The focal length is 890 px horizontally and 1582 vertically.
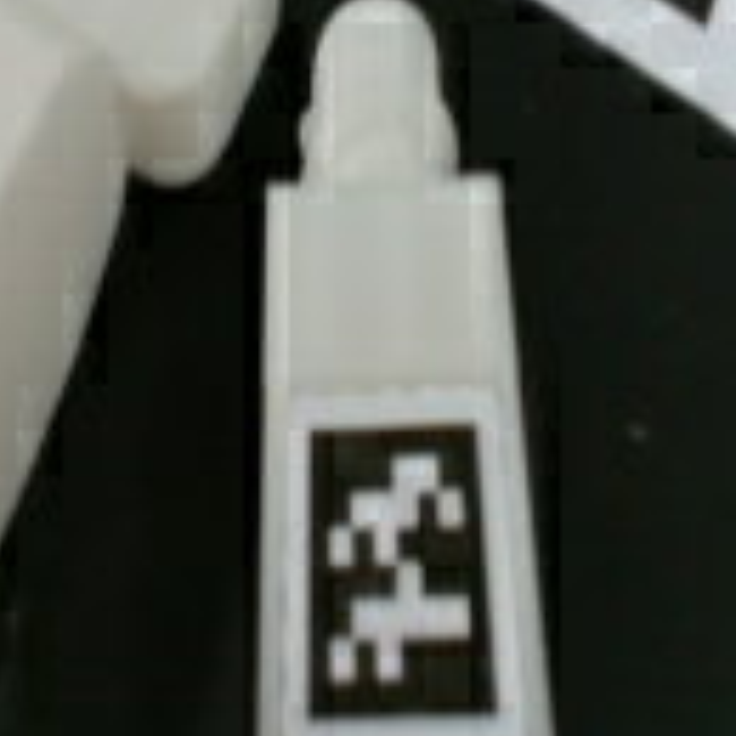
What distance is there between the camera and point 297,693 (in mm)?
95

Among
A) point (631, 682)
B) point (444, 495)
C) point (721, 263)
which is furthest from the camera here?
point (721, 263)

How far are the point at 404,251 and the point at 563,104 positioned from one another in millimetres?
59

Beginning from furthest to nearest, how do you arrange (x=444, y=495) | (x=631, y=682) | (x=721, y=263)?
(x=721, y=263)
(x=631, y=682)
(x=444, y=495)

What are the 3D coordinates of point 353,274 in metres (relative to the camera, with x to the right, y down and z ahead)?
(-0.002, -0.007, 0.112)

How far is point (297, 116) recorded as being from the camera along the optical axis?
16.0cm

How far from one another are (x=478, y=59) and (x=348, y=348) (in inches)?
2.64

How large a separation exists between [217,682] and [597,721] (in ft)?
0.172

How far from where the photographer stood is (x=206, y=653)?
128mm

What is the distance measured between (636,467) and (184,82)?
3.01 inches

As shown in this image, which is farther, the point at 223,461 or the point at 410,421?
the point at 223,461

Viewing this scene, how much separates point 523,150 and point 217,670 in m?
0.073

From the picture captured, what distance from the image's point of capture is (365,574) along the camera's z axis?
0.327 ft

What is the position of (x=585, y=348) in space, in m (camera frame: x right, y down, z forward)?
(0.035, -0.002, 0.144)

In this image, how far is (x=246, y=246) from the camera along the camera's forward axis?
0.494ft

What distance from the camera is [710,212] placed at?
15.3cm

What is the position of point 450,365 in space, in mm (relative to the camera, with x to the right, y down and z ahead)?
(10, 0, 108)

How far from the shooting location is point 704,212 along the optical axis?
0.501 feet

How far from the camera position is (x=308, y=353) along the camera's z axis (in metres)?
0.109

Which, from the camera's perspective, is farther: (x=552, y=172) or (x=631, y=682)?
(x=552, y=172)

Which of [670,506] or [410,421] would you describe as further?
[670,506]

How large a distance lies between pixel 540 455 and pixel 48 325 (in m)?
0.075

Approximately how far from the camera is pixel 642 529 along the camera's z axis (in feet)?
0.440
